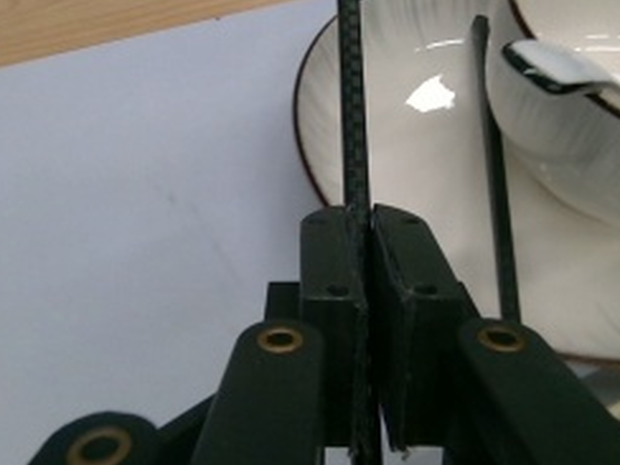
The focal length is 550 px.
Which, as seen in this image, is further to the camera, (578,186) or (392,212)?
(578,186)

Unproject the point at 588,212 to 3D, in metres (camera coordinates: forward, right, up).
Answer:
(0.169, 0.085, 0.006)

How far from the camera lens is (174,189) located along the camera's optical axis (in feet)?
0.674

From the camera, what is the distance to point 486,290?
0.582 feet

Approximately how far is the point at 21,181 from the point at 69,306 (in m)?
0.059

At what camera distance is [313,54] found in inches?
7.94

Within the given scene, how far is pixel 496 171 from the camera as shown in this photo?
207 millimetres

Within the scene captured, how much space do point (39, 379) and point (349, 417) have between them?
122 mm

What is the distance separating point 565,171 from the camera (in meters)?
0.157

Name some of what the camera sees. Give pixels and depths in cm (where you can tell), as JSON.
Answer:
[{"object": "white spoon", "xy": [578, 69], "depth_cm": 11.8}, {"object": "thin black chopstick", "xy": [349, 95]}, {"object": "white plate", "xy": [400, 107], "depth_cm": 22.2}]

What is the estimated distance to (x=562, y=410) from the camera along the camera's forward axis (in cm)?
6.0

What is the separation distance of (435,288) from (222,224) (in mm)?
128

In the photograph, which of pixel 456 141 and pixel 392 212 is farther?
pixel 456 141

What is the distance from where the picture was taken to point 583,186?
15.6 centimetres

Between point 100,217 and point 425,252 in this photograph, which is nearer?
point 425,252

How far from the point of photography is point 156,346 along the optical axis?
0.564 ft

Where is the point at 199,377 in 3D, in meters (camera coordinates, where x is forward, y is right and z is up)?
(0.167, -0.034, -0.044)

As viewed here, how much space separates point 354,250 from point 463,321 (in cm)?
2.4
